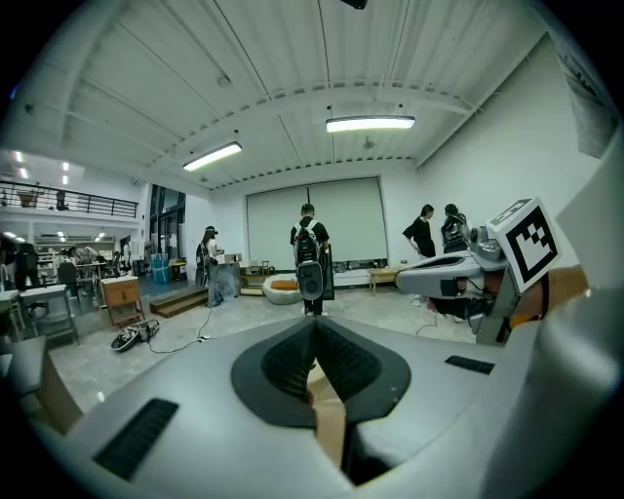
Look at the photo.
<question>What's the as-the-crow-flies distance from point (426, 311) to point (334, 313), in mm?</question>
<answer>It's about 1421 mm.</answer>
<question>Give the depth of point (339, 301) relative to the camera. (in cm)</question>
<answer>That's 267.8 cm.</answer>
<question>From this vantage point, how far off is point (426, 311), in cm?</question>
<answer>177.6 cm from the camera.</answer>
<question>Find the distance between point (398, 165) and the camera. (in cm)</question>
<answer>Roughly 311.0 cm.</answer>
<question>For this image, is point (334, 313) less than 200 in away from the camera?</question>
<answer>Yes.</answer>
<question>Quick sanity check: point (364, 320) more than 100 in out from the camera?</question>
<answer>No.</answer>
